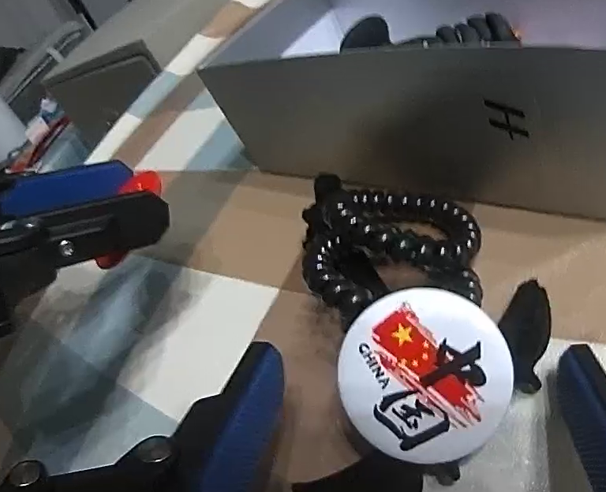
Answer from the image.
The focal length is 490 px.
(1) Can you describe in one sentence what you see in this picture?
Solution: A white badge with a red flag design lies beside a shiny black beaded-looking coil on a checked surface, in front of an open grey box, with black and blue gripper parts at the edges.
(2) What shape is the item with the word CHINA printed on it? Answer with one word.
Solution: Round
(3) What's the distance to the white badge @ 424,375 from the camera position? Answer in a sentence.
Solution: I'd estimate 10.7 centimetres.
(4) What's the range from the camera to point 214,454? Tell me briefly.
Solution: Approximately 8.1 centimetres.
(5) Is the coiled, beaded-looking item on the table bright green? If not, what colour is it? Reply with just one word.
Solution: Black
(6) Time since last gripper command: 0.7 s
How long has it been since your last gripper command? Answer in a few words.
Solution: 0.7 seconds
